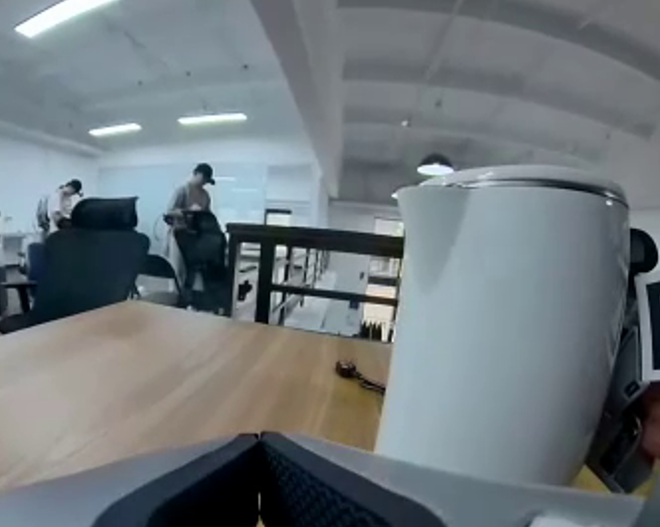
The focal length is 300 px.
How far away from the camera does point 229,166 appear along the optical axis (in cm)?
547.8

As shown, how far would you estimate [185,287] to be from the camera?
235.3cm

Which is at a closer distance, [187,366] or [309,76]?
[187,366]

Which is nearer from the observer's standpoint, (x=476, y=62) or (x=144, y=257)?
(x=144, y=257)

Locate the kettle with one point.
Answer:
(501, 329)

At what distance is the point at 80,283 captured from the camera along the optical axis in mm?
946

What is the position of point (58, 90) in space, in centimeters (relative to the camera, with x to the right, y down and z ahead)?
(-474.2, -334.1, 366.6)

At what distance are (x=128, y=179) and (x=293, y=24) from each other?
563.7cm

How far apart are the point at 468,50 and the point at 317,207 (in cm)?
345.0

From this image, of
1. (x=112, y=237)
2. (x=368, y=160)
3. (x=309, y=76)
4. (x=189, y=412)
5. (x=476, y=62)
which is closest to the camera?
(x=189, y=412)

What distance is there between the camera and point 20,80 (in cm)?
297.7

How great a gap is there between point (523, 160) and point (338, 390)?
724.5cm

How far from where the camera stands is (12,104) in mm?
3181

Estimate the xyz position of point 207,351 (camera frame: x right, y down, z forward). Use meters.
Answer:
(-0.230, 0.169, 0.525)

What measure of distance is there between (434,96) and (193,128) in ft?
14.451

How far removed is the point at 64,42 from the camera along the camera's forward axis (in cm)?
258.7

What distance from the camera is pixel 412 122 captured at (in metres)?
5.662

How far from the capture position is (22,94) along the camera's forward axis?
3309mm
